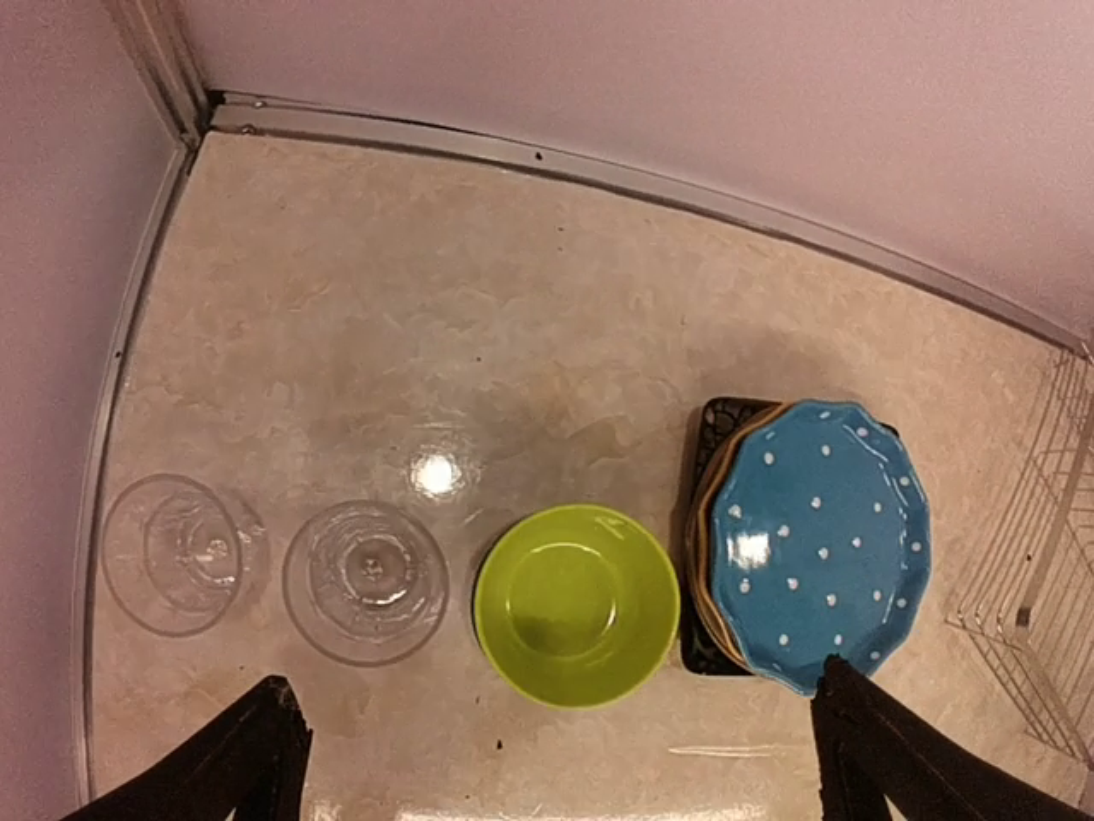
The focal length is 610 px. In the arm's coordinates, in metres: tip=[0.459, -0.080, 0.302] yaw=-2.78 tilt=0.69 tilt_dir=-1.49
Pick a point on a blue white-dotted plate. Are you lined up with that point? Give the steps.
Blue white-dotted plate: pixel (817, 513)
Where the gripper would land if lowered vertically: (451, 581)
Error right in the picture ≈ 0.237 m
Error up in the picture ≈ 0.035 m
Picture right, in the arm's axes = (cos(yaw), sin(yaw)) = (cos(-2.78), sin(-2.78)) = (-0.935, -0.354)
Picture up, in the arm's axes = (-sin(yaw), cos(yaw)) = (0.354, -0.935)
Move = error right * picture right + error up * picture up = 0.237 * (-0.935, -0.354) + 0.035 * (0.354, -0.935) = (-0.209, -0.117) m
Goal = tip + move = (0.459, -0.080) + (-0.209, -0.117) = (0.250, -0.197) m
Distance to move = sqrt((-0.209)^2 + (-0.117)^2) = 0.240 m
Lined up (within 0.02 m)? 0.240 >= 0.02, so no
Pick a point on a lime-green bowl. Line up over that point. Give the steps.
Lime-green bowl: pixel (575, 590)
Where the gripper would land if lowered vertically: (451, 581)
Error right in the picture ≈ 0.072 m
Error up in the picture ≈ -0.005 m
Picture right, in the arm's axes = (cos(yaw), sin(yaw)) = (cos(-2.78), sin(-2.78)) = (-0.935, -0.354)
Picture up, in the arm's axes = (-sin(yaw), cos(yaw)) = (0.354, -0.935)
Move = error right * picture right + error up * picture up = 0.072 * (-0.935, -0.354) + (-0.005) * (0.354, -0.935) = (-0.069, -0.021) m
Goal = tip + move = (0.459, -0.080) + (-0.069, -0.021) = (0.390, -0.101) m
Distance to move = sqrt((-0.069)^2 + (-0.021)^2) = 0.072 m
Lined up already (within 0.02 m)? 0.072 >= 0.02, so no
